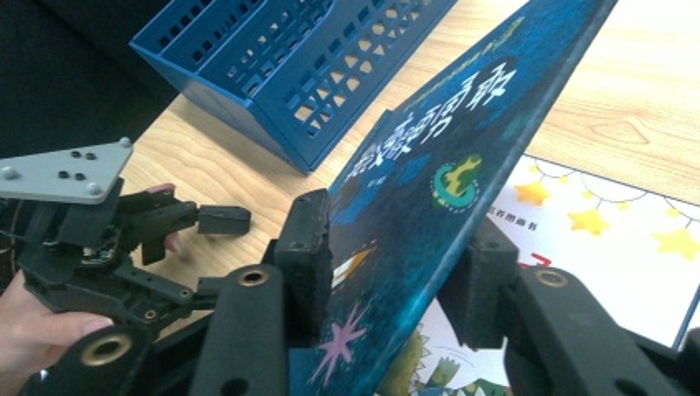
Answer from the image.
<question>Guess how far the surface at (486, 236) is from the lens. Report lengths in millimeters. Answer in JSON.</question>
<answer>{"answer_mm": 79}</answer>
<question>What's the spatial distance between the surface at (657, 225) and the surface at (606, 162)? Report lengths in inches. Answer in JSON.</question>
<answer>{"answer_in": 1.8}</answer>
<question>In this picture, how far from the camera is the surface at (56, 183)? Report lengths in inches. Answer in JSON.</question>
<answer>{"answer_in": 7.1}</answer>
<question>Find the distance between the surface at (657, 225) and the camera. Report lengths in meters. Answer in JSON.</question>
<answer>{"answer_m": 0.190}</answer>
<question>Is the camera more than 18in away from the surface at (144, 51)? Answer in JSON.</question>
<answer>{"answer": false}</answer>
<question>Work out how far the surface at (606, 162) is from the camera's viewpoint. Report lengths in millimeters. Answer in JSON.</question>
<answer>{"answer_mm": 217}</answer>
